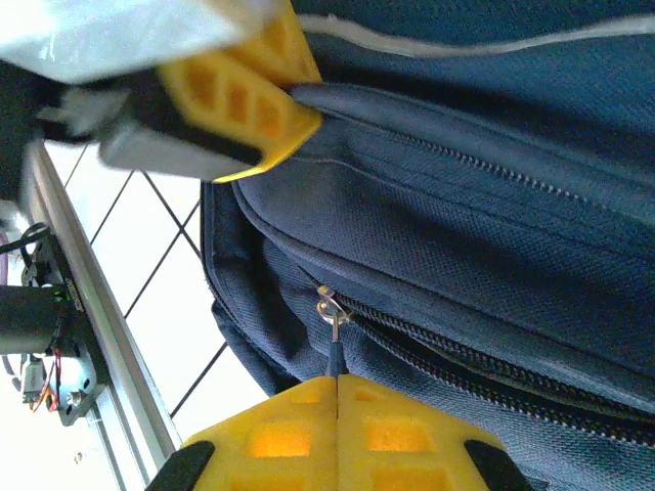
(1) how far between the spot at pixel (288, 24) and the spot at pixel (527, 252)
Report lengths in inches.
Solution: 3.7 inches.
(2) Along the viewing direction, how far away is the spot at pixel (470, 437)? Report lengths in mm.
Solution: 63 millimeters.
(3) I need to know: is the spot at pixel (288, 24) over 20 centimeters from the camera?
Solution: No.
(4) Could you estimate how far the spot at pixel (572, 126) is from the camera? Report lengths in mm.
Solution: 99 millimeters.
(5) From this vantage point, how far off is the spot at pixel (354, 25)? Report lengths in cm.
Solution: 13.3 centimeters.
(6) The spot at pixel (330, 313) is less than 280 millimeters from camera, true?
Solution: Yes.
